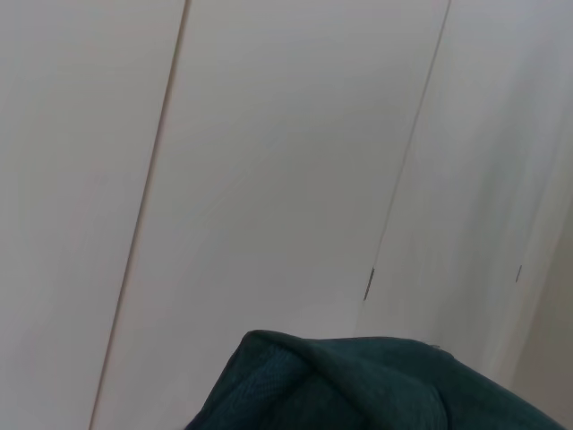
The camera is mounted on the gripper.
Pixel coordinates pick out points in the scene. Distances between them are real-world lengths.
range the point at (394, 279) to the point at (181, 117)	464 mm
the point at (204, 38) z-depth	385 mm
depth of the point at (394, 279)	761 mm
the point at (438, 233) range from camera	836 mm
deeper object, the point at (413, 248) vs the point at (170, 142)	the point at (413, 248)
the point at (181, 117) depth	389 mm
